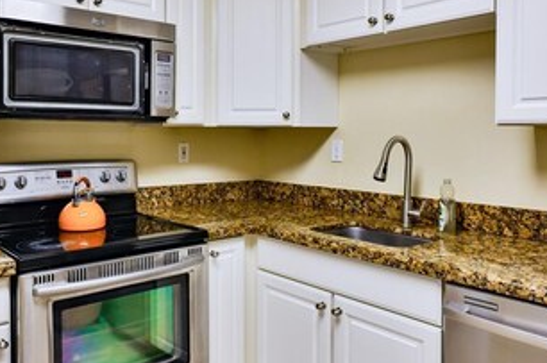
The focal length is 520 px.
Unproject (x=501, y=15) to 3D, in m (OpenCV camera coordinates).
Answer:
(0.76, -0.57, 1.83)

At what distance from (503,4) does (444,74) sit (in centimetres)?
52

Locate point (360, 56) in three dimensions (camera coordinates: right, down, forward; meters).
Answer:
(0.42, -0.64, 2.63)

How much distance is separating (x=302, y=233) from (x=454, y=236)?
575 millimetres

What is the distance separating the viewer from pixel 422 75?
239 centimetres

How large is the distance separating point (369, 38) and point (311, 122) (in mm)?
502

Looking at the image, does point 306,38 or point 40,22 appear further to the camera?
point 306,38

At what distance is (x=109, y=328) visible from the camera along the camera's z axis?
1.84 m

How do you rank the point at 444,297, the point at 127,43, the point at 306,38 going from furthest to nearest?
the point at 306,38, the point at 127,43, the point at 444,297

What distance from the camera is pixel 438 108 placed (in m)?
2.34

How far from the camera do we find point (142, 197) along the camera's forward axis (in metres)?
2.55

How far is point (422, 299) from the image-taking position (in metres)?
1.76

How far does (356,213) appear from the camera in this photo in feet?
8.66

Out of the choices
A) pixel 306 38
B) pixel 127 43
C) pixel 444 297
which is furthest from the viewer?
pixel 306 38

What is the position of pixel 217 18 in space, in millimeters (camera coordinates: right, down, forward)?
(-285, -807, 2475)

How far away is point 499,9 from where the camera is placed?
1.84 m

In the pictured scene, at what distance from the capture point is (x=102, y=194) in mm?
2287

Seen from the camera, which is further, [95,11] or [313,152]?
[313,152]

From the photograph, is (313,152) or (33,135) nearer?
(33,135)

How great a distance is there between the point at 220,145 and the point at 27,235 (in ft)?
4.21

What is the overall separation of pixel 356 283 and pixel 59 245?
1059 mm

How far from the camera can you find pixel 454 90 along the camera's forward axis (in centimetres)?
229

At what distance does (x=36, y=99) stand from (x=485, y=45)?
179 centimetres
